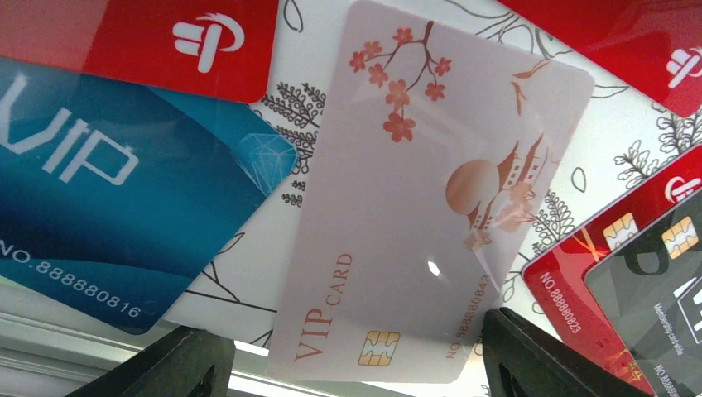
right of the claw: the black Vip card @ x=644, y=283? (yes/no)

yes

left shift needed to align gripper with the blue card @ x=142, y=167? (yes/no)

yes

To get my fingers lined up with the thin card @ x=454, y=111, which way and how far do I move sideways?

About 1.8 cm to the right, I think.

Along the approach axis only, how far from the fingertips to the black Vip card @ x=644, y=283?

Something like 1.0 cm.

